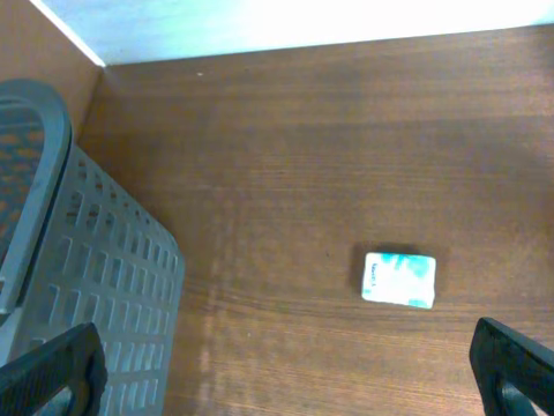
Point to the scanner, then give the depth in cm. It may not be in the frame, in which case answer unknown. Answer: unknown
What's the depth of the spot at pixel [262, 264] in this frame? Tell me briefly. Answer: Close to 49.2 cm.
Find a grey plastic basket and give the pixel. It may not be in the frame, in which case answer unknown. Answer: [23, 231]
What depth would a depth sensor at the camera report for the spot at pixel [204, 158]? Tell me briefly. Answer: Somewhere near 58.3 cm.
